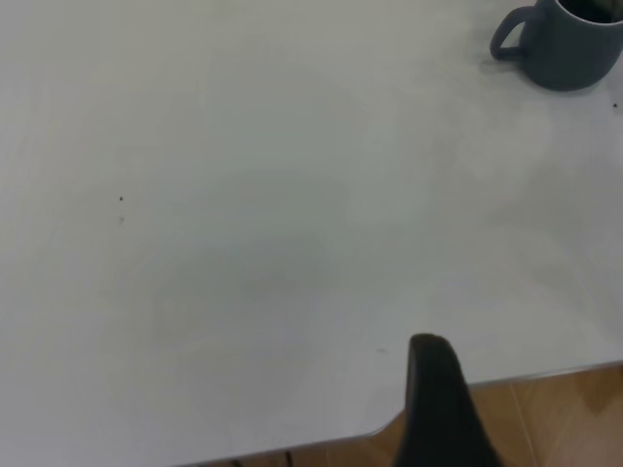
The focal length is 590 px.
| the surface at (218,35) distance from viewpoint | 62.3 centimeters. |
| the surface at (22,332) camera depth | 48.3 centimeters. |
| camera depth of the surface at (173,270) | 50.6 centimeters. |
